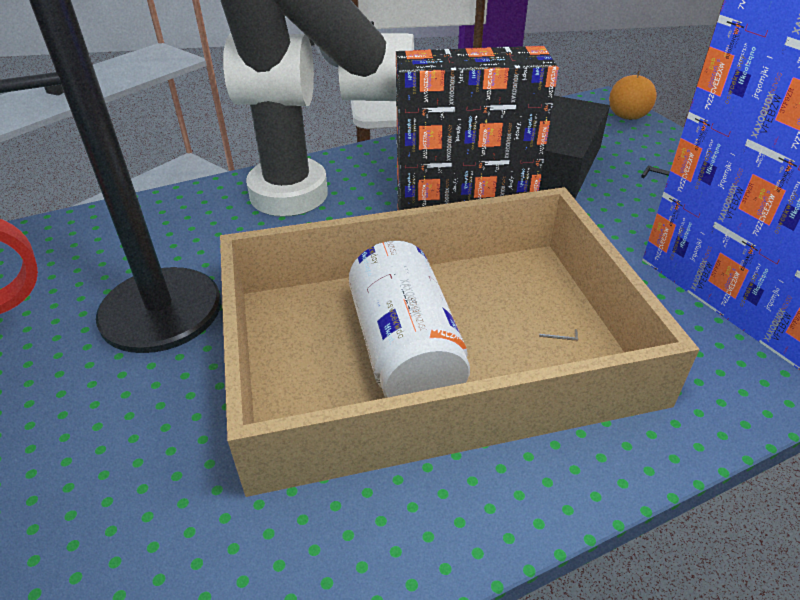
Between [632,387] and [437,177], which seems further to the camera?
[437,177]

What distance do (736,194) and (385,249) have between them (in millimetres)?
335

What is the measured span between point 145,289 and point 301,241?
162mm

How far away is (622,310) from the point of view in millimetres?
598

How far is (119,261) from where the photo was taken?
2.386 ft

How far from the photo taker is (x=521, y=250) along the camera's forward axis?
73.1 cm

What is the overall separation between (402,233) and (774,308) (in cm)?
37.2

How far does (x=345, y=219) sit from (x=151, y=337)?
0.228 m

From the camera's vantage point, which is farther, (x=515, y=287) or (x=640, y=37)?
(x=640, y=37)

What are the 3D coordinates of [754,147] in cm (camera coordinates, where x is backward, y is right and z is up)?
(-55.4, 31.6, 13.6)

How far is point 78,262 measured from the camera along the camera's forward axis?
72.6cm

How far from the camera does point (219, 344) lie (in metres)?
0.624

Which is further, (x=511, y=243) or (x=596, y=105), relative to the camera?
(x=596, y=105)

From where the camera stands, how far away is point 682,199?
2.104 feet

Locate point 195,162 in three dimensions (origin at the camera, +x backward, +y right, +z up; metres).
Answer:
(-1.759, -0.578, 0.389)

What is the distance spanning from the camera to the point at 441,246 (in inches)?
27.52

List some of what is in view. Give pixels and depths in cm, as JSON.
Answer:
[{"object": "jar", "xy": [406, 321], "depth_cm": 52.3}]

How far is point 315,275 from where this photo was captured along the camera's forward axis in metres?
0.684
